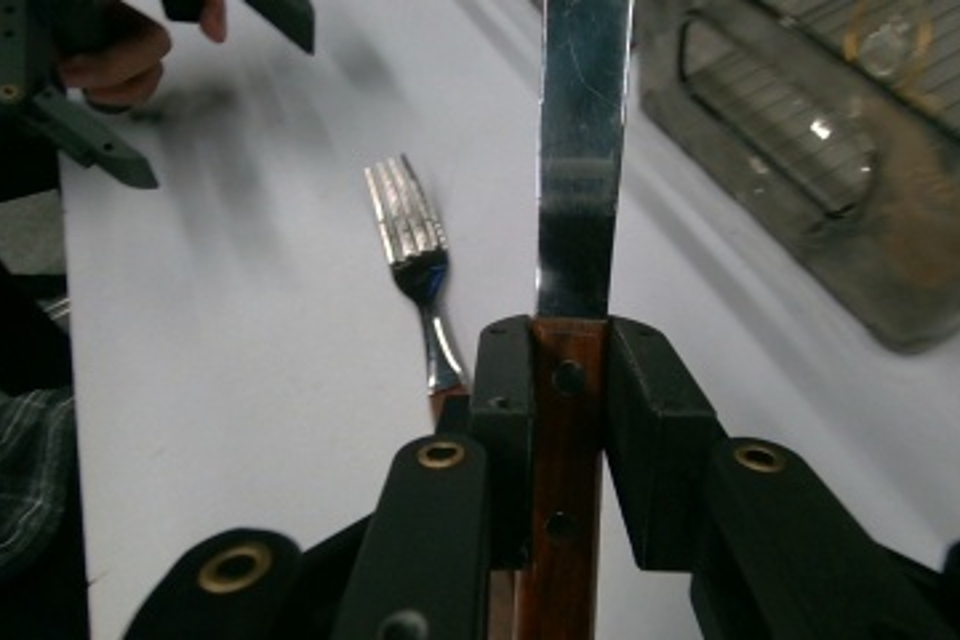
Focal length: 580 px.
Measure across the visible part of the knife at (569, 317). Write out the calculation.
Physical size: about 1.2 cm
Opposite edges: (535, 316), (607, 320)
Size in the image = sqrt((607 - 535)^2 + (320 - 316)^2) = 72 px
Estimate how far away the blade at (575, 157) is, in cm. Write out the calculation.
Physical size: about 1.2 cm
Opposite edges: (539, 156), (619, 159)
Size in the image = sqrt((619 - 539)^2 + (159 - 156)^2) = 80 px
Distance from the camera = focal length * physical size / size in the image = 580 * 1.2 / 80 = 8.7 cm
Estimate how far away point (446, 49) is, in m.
0.302
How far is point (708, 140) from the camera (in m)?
0.210
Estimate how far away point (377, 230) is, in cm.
24.7
